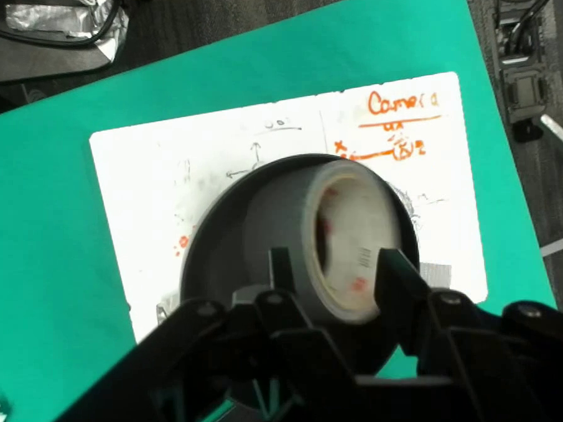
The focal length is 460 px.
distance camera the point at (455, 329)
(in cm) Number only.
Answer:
10.7
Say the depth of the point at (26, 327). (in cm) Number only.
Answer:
31.9
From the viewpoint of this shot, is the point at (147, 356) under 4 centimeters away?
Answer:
no
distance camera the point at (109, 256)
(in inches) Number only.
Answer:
13.0
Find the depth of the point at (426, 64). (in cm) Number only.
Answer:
39.8
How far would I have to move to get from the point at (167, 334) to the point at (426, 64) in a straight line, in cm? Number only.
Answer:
36.2
